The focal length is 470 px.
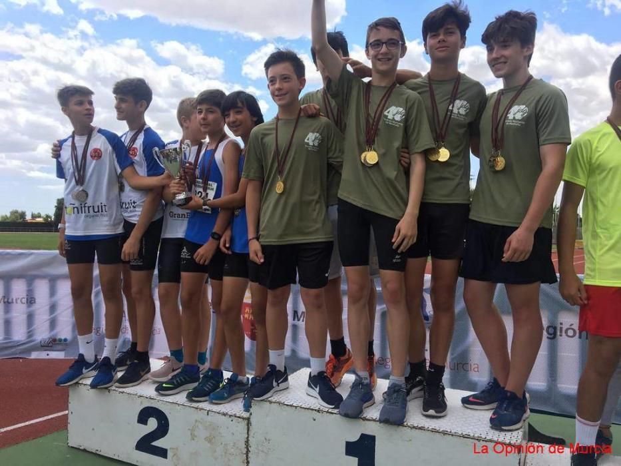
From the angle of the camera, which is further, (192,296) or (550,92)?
(192,296)

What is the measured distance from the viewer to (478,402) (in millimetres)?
2643

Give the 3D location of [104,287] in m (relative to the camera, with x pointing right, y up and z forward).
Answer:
(-1.47, -0.39, 3.37)

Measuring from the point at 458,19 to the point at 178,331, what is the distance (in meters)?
2.68

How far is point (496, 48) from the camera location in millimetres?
2461

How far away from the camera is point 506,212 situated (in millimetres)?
2400

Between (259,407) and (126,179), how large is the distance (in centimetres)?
184

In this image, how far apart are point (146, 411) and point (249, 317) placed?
2.28 m

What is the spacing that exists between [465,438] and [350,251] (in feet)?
3.52

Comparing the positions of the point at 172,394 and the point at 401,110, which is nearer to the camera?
the point at 401,110

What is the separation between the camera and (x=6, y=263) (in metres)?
6.18

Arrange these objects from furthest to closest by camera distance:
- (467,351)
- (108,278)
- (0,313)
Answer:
(0,313), (467,351), (108,278)

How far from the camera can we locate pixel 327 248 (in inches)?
108

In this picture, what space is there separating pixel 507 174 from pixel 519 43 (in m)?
0.67

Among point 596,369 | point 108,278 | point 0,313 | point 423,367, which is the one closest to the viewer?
point 596,369

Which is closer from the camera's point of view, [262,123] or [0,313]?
[262,123]

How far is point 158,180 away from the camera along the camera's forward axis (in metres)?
3.25

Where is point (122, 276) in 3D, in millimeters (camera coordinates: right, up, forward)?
(-1509, -350, 3799)

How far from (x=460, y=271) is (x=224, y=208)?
1514 millimetres

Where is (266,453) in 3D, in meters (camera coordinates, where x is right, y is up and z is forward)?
(-0.25, -1.25, 2.69)

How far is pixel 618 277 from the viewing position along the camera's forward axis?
86.0 inches

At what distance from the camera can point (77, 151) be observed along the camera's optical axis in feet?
11.2

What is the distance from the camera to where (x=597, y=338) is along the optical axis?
2.25 m
